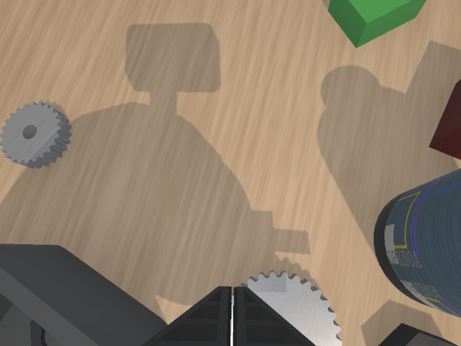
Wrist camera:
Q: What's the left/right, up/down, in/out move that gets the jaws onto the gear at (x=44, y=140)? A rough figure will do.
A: left 4 inches / up 3 inches / forward 2 inches
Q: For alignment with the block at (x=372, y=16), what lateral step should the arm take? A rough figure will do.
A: right 3 inches
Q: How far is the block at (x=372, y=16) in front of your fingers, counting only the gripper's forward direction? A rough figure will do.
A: 2 inches
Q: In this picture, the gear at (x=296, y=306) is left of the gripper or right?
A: right
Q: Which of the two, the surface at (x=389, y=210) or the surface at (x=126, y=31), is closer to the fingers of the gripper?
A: the surface at (x=389, y=210)
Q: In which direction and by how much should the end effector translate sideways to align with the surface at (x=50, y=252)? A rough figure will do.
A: left 4 inches
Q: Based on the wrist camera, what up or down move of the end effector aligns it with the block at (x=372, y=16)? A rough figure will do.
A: up 5 inches
